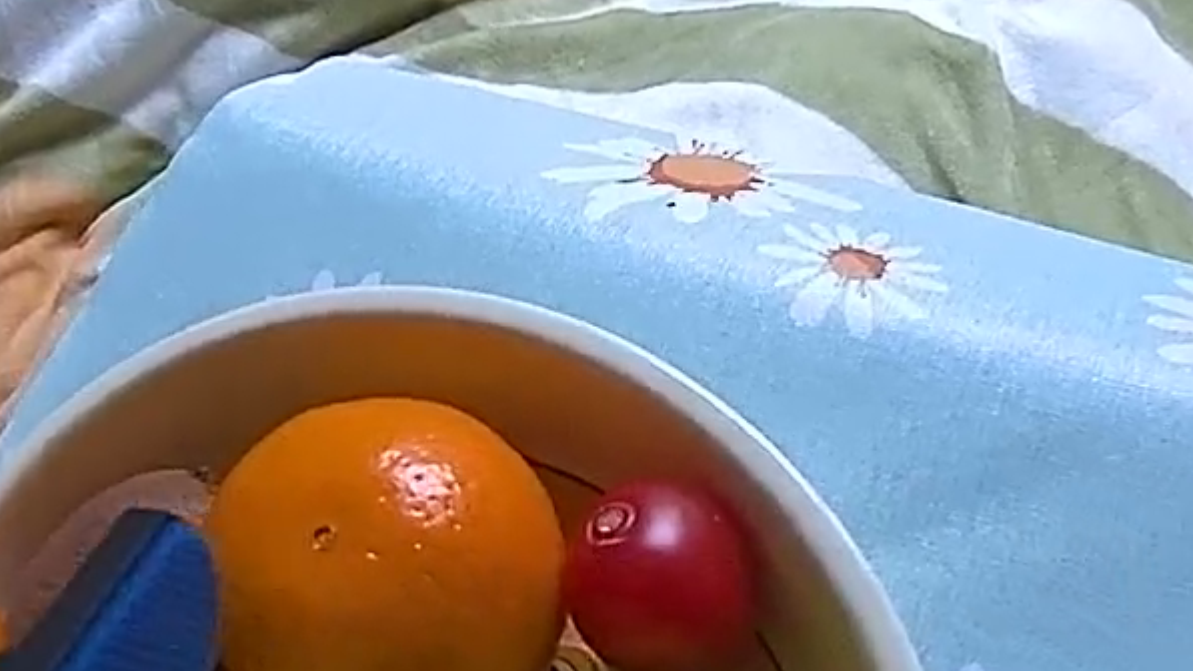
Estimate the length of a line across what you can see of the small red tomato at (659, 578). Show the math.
Real span ≈ 2.8 cm
Endpoints: (565, 578), (755, 578)
Apparent span = 755 - 565 = 190 px
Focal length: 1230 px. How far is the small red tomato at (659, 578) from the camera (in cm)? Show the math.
Depth = focal length · real span / apparent span = 1230 · 2.8 / 190 = 18.1 cm
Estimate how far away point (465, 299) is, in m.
0.205
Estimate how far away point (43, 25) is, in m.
0.575
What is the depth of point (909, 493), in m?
0.210
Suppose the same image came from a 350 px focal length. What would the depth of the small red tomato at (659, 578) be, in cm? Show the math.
Depth = focal length · real span / apparent span = 350 · 2.8 / 190 = 5.2 cm
